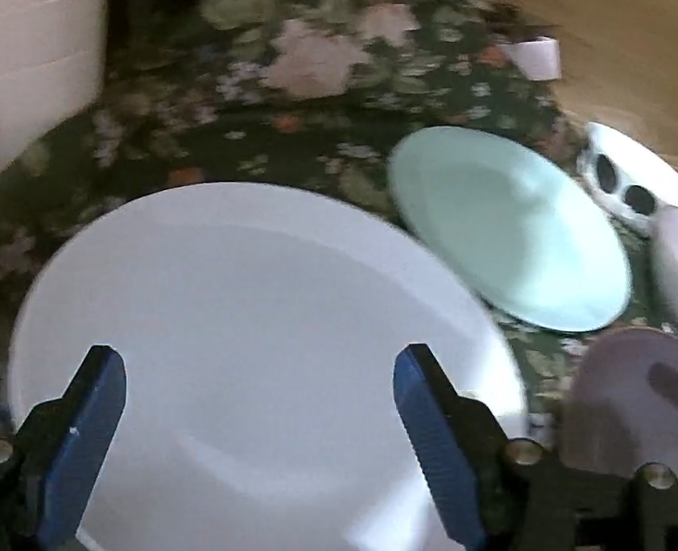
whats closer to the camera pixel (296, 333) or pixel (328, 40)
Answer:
pixel (296, 333)
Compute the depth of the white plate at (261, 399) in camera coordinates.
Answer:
roughly 0.188m
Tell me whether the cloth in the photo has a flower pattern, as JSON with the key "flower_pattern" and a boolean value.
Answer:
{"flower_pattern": true}
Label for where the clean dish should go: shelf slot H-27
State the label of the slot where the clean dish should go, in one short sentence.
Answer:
The clean dish should go in shelf slot H-27.
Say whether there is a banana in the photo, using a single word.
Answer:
No
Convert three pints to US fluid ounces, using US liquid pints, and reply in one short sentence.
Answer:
Three US liquid pints equal 48 US fluid ounces.
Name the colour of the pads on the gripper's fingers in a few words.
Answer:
Dark blue
